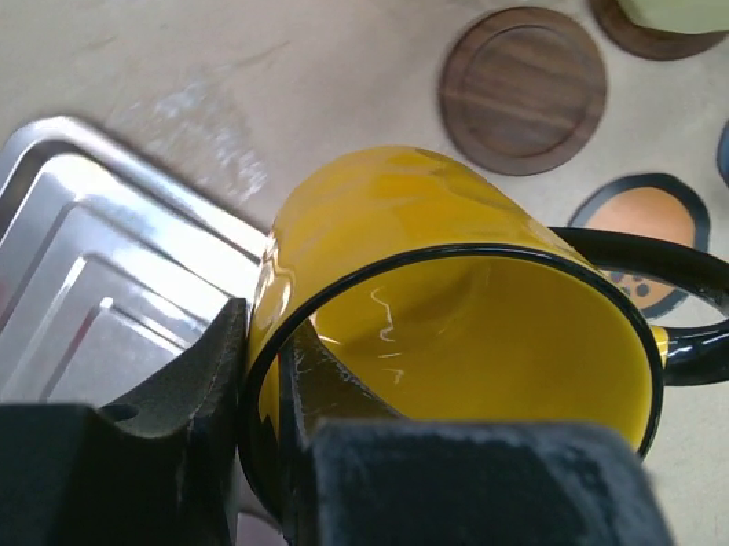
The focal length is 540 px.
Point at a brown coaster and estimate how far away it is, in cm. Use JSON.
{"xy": [523, 85], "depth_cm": 28.8}
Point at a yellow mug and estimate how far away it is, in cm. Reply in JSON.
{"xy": [468, 312], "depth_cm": 16.7}
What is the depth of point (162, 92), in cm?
29.9
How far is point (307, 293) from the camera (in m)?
0.099
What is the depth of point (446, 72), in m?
0.288
